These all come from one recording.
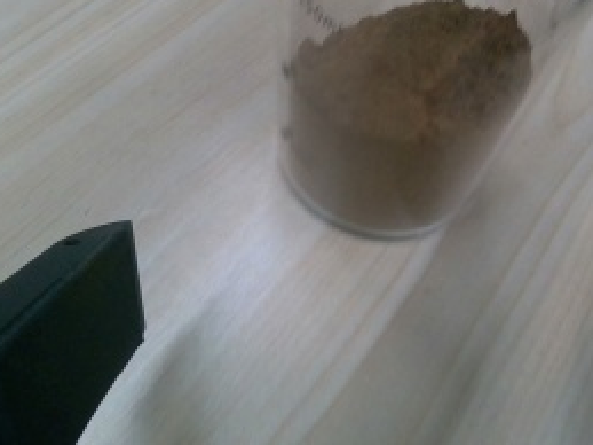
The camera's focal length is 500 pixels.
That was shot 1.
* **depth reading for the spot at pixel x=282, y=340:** 0.149 m
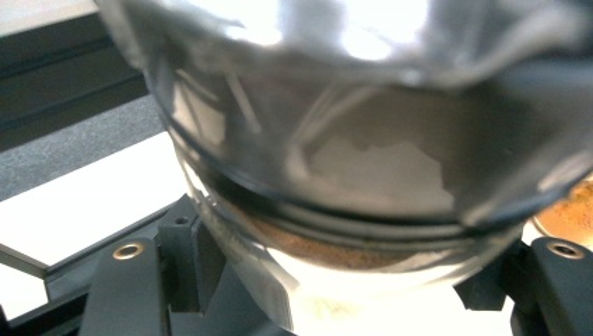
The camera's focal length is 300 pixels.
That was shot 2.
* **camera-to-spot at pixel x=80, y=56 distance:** 0.180 m
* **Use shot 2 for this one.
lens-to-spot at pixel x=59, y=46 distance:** 0.170 m
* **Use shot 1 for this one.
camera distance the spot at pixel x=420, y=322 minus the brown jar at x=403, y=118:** 0.031 m
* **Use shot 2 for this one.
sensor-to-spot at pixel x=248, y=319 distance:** 0.295 m
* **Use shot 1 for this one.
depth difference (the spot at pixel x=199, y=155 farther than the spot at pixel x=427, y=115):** 0.058 m
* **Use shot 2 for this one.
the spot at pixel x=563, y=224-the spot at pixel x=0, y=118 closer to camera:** the spot at pixel x=0, y=118
